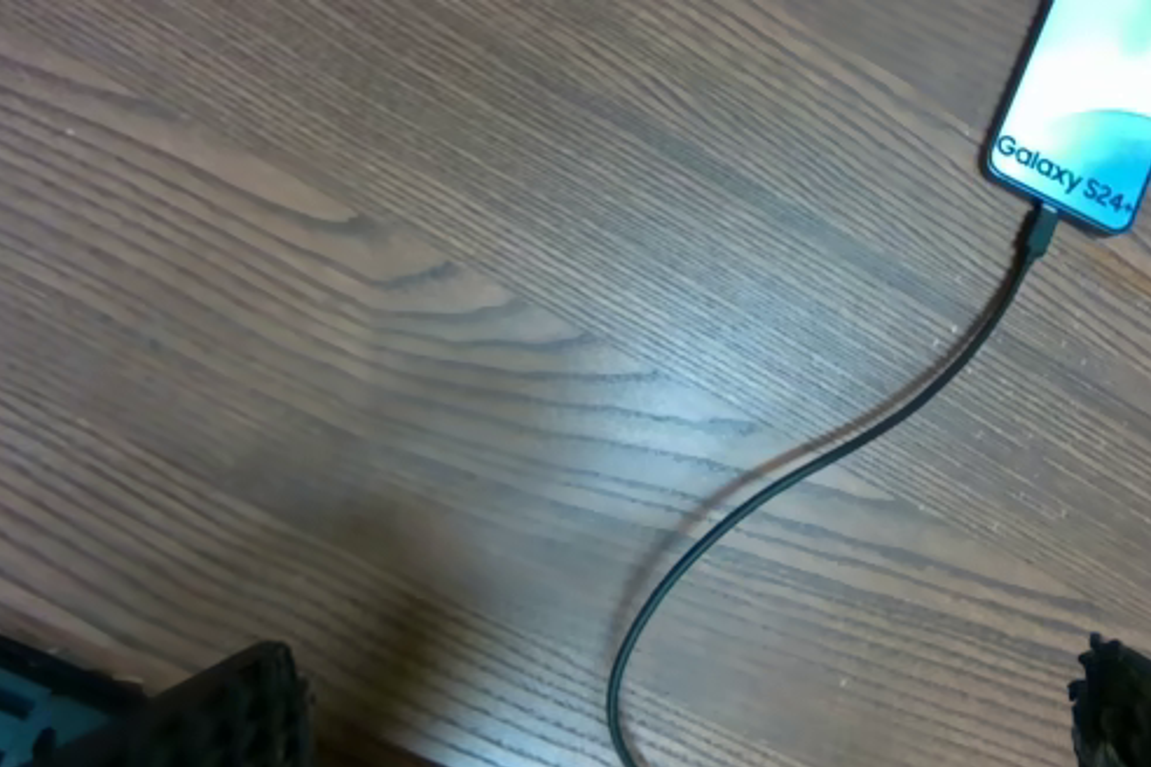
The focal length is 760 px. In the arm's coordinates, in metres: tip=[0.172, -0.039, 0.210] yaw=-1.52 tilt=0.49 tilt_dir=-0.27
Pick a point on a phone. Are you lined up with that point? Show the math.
Phone: at (1103, 83)
Where the gripper would land: (578, 507)
Error right in the picture ≈ 0.230 m
Error up in the picture ≈ 0.189 m
Picture right, in the arm's axes = (cos(yaw), sin(yaw)) = (cos(-1.52), sin(-1.52)) = (0.051, -0.999)
Picture up, in the arm's axes = (-sin(yaw), cos(yaw)) = (0.999, 0.051)
Move = error right × picture right + error up × picture up = 0.230 × (0.051, -0.999) + 0.189 × (0.999, 0.051) = (0.201, -0.220) m
New position = tip + move = (0.172, -0.039) + (0.201, -0.220) = (0.373, -0.259) m
Length of the move = √(0.201² + (-0.220)²) = 0.298 m
Lined up (within 0.02 m)? 0.298 ≥ 0.02, so no
